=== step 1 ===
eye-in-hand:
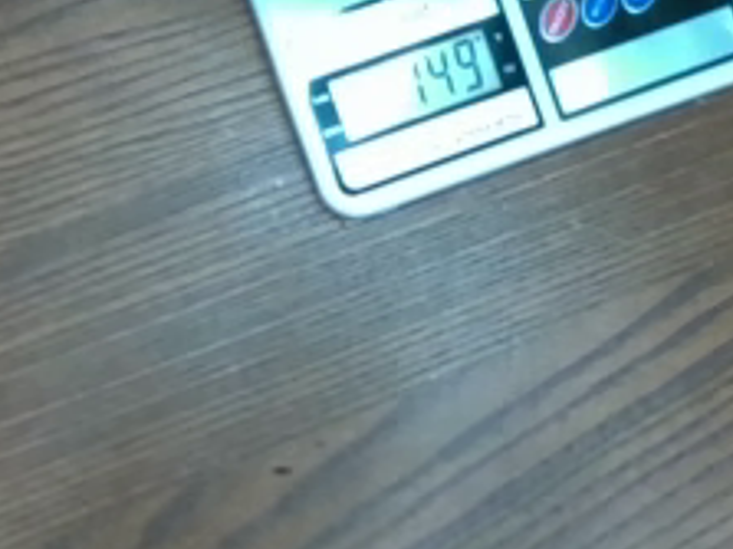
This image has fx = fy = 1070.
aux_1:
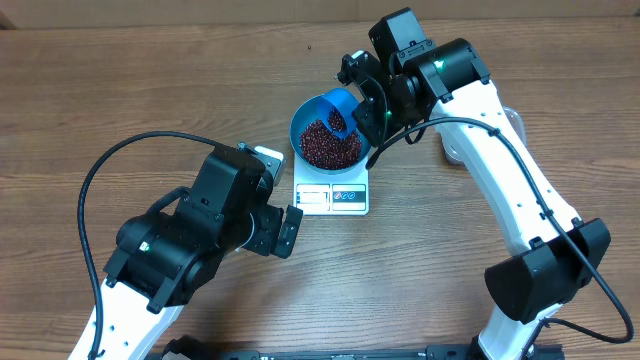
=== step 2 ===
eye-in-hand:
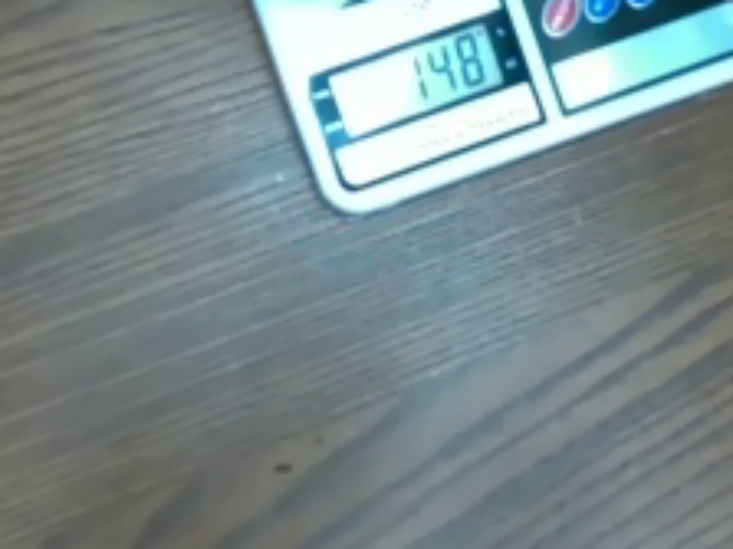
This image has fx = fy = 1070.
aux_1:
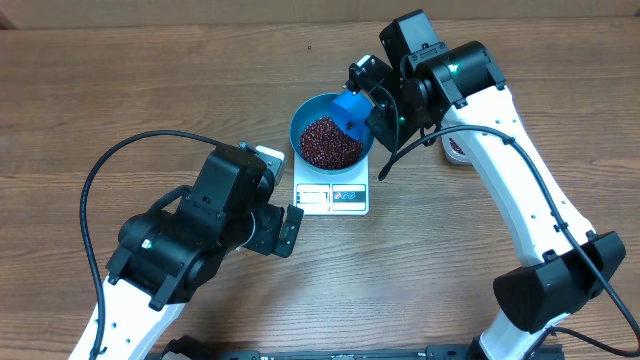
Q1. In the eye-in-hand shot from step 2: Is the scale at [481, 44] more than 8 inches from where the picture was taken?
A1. Yes

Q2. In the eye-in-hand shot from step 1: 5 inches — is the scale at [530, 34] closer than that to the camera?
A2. No

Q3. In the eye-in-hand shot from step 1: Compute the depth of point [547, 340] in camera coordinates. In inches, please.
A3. Roughly 13.7 inches

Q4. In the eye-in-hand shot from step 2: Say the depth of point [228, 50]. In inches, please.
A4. Roughly 13.7 inches

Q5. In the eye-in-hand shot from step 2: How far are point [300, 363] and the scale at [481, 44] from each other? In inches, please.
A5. Roughly 4.5 inches

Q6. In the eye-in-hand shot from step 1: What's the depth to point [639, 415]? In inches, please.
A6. Roughly 13.7 inches

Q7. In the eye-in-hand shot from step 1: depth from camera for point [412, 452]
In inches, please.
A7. Roughly 13.5 inches

